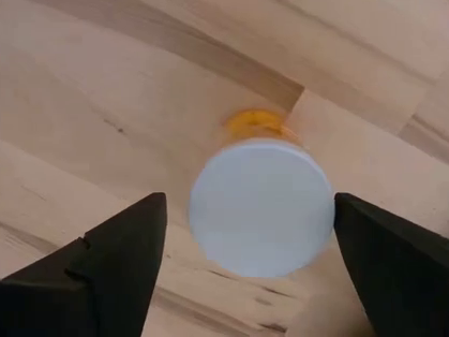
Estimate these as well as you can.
Input: Estimate the distance between the camera and the white cap. Tell me briefly.
Output: 10.1 cm from the camera.
Input: Find the true width of the white cap. Tell me briefly.
Output: 4.2 cm wide.
